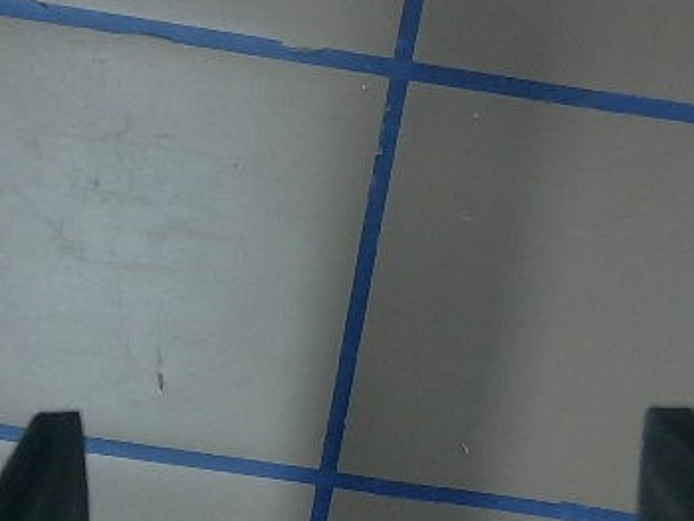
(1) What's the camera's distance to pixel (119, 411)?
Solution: about 20.7 inches
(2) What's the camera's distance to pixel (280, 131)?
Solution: about 19.2 inches
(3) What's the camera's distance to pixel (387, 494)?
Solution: about 21.6 inches
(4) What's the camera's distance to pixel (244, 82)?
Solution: about 18.9 inches
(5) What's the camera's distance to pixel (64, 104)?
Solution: about 18.8 inches
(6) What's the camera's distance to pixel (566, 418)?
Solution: about 21.3 inches
